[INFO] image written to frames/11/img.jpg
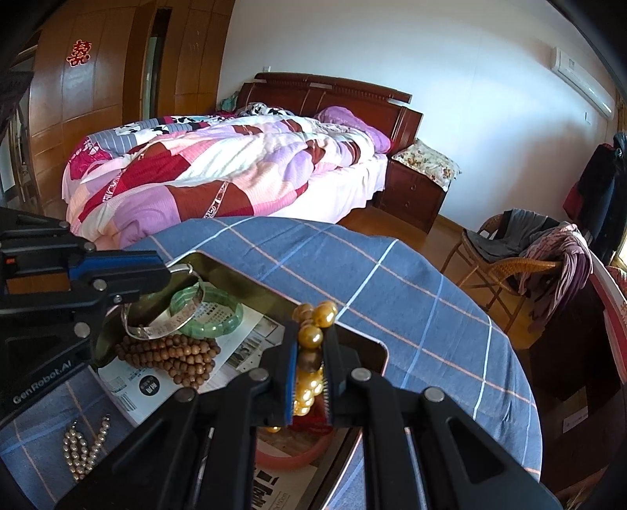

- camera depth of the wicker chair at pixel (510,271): 0.668 meters
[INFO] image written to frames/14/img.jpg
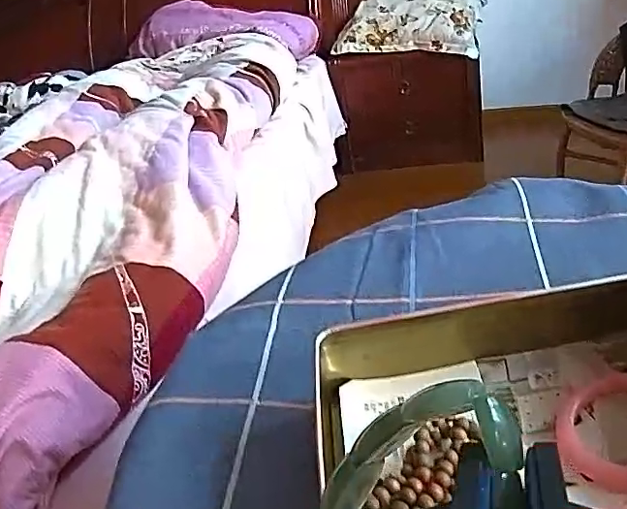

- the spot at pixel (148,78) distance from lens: 1.684 meters
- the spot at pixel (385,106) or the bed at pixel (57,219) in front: The bed at pixel (57,219)
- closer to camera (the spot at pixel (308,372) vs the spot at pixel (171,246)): The spot at pixel (308,372)
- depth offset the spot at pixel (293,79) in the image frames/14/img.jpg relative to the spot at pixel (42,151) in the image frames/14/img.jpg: 0.582 meters
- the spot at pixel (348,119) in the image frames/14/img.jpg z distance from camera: 2.121 meters
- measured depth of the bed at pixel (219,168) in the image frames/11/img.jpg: 0.661 meters
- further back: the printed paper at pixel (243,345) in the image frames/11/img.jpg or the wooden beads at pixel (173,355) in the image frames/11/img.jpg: The printed paper
